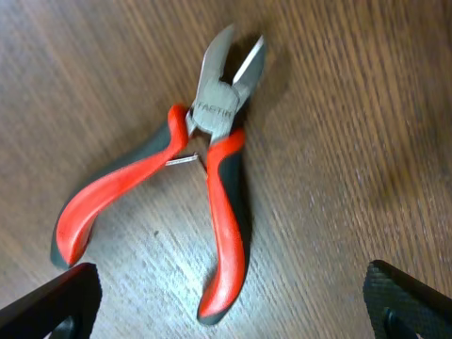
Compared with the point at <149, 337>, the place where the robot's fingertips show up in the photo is higher.
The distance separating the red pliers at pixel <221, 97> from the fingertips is 5.5cm.
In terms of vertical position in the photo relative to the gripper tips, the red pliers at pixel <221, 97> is further up.
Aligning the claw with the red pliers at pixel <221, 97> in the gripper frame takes 0.3cm to the left and 5.2cm up.
